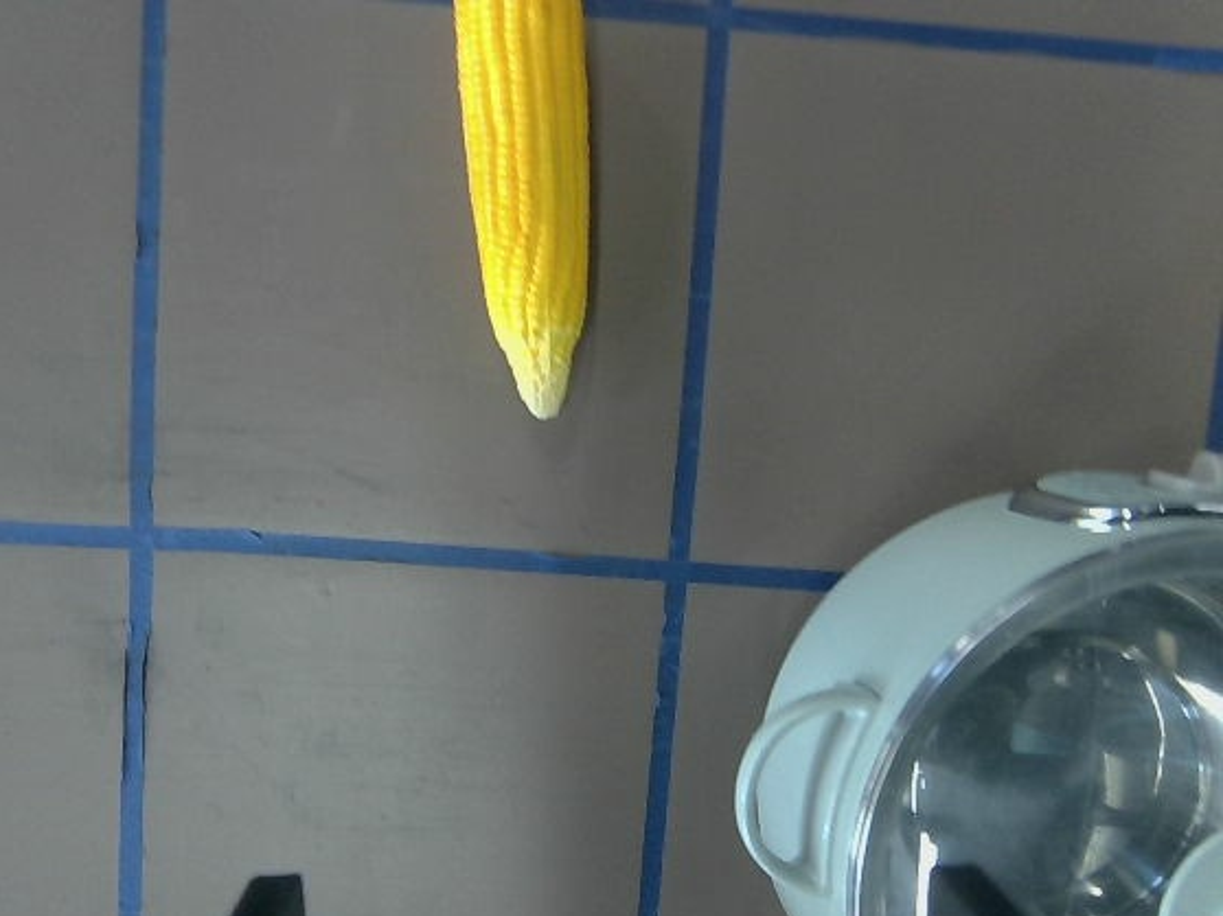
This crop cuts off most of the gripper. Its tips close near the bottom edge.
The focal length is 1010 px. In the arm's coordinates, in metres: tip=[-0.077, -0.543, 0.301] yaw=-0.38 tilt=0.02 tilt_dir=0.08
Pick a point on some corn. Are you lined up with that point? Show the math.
Corn: pixel (524, 99)
Going straight down, the gripper lands at: (543, 593)
Gap right in the picture ≈ -0.006 m
Gap up in the picture ≈ 0.201 m
Picture right, in the arm's axes = (cos(yaw), sin(yaw)) = (cos(-0.38), sin(-0.38)) = (0.929, -0.371)
Picture up, in the arm's axes = (-sin(yaw), cos(yaw)) = (0.371, 0.929)
Move = gap right * picture right + gap up * picture up = -0.006 * (0.929, -0.371) + 0.201 * (0.371, 0.929) = (0.069, 0.189) m
New position = tip + move = (-0.077, -0.543) + (0.069, 0.189) = (-0.008, -0.354) m
Length of the move = sqrt(0.069^2 + 0.189^2) = 0.201 m
Lined up (within 0.02 m)? 0.201 >= 0.02, so no
